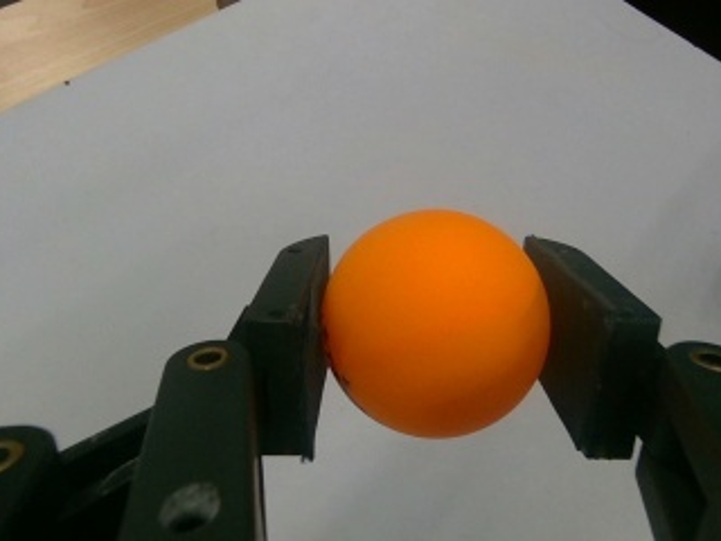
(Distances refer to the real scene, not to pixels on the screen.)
Point x=210, y=32 lies at a distance from point x=294, y=84 of about 67 mm.
A straight line from point x=472, y=28 to point x=100, y=100 would be 257 mm long.
For point x=185, y=339 versus point x=100, y=100, the deeper object is point x=100, y=100.
The range offset of point x=472, y=28 beyond point x=652, y=276 is 79 mm.
From where the picture was taken, point x=294, y=84 is about 307 mm away.
The scene depth at point x=465, y=102 is 323 mm.
